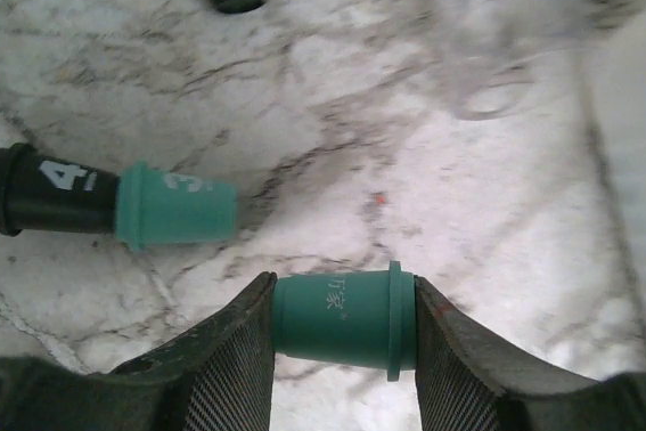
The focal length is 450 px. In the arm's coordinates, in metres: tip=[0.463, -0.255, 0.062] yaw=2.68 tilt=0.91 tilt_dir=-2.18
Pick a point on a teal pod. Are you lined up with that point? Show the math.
Teal pod: at (353, 319)
Going straight down, the gripper lands at: (332, 284)
Gap right in the image ~ 0.004 m
Gap up in the image ~ -0.009 m
Image right, in the arm's axes = (cos(yaw), sin(yaw)) = (cos(2.68), sin(2.68)) = (-0.895, 0.445)
Image up, in the arm's axes = (-sin(yaw), cos(yaw)) = (-0.445, -0.895)
Move = gap right * image right + gap up * image up = 0.004 * (-0.895, 0.445) + (-0.009) * (-0.445, -0.895) = (0.000, 0.010) m
Target = tip + move = (0.463, -0.255) + (0.000, 0.010) = (0.463, -0.245) m
Distance to move = sqrt(0.000**2 + 0.010**2) = 0.010 m
Lined up (within 0.02 m)? 0.010 < 0.02, so yes
